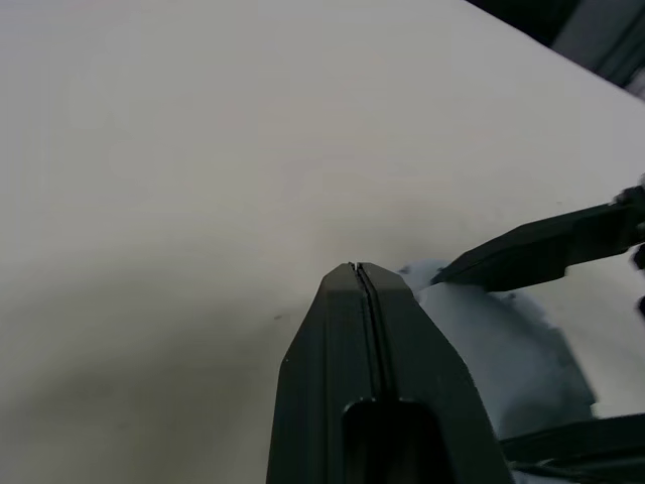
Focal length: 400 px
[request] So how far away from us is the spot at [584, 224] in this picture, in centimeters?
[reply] About 14.6cm
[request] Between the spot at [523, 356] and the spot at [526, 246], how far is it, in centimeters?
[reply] About 4.1cm
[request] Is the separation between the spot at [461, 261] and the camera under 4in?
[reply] No
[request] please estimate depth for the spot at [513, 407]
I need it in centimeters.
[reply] About 13.0cm
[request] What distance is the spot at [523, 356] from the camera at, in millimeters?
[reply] About 143mm
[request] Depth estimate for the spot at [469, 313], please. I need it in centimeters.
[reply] About 15.3cm
